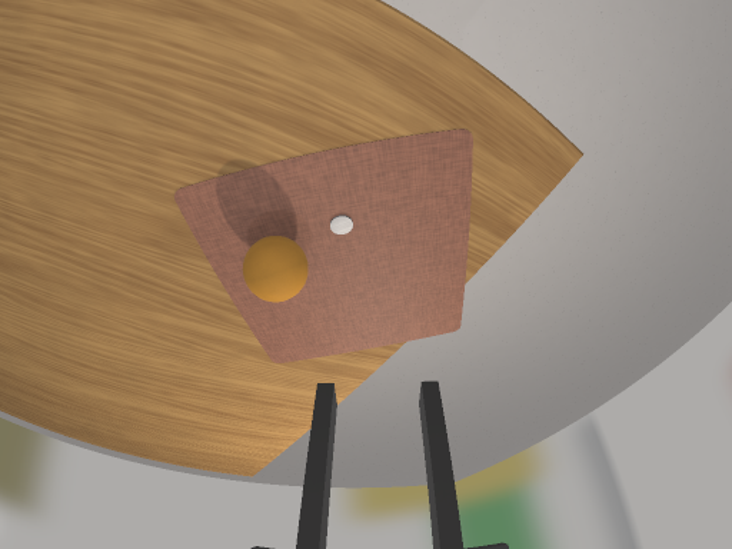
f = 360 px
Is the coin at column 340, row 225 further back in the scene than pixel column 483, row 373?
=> No.
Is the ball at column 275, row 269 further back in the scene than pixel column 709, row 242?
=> No.
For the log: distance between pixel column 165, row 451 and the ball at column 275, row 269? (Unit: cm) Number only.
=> 75.2
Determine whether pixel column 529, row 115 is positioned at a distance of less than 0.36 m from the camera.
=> Yes.
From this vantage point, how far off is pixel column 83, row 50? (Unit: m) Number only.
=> 0.163
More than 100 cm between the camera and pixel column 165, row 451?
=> No.
